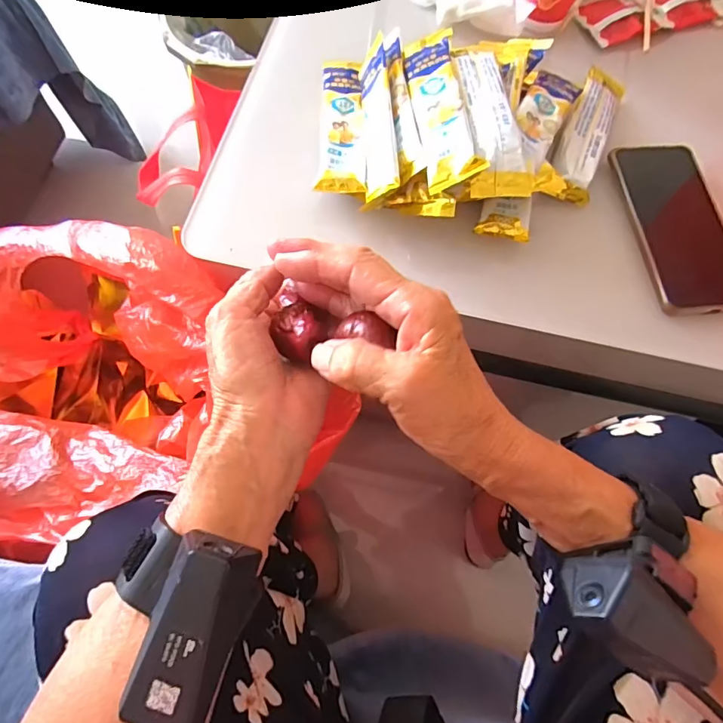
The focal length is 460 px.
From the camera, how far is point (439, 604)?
1.19m

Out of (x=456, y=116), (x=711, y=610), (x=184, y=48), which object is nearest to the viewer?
(x=711, y=610)

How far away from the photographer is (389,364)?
204 mm

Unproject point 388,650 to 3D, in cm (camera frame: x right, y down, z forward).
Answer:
(2.7, 29.1, 46.0)

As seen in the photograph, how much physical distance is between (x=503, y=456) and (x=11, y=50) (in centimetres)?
86.8

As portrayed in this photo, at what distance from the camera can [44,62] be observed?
685 millimetres

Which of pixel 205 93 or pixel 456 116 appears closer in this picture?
pixel 456 116

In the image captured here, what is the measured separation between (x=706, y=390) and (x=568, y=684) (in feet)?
0.91

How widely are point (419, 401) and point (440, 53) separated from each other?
1.086 ft

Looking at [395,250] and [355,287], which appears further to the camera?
[395,250]

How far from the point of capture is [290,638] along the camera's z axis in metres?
0.34

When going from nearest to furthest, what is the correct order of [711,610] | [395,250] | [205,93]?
1. [711,610]
2. [395,250]
3. [205,93]

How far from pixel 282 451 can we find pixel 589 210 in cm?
34.3

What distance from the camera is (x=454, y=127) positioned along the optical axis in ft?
1.11

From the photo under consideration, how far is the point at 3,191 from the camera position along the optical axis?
72.1 cm

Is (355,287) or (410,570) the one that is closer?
(355,287)

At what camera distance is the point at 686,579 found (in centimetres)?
20.5

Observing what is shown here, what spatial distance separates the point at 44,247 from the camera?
1.454ft

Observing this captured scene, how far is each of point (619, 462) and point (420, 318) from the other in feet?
0.59

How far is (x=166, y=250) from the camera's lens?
358mm

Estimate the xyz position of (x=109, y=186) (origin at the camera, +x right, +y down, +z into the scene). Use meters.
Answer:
(-0.529, -0.366, 0.960)

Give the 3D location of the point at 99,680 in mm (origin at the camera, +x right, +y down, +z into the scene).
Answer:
(-115, 140, 201)

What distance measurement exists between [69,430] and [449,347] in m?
0.42
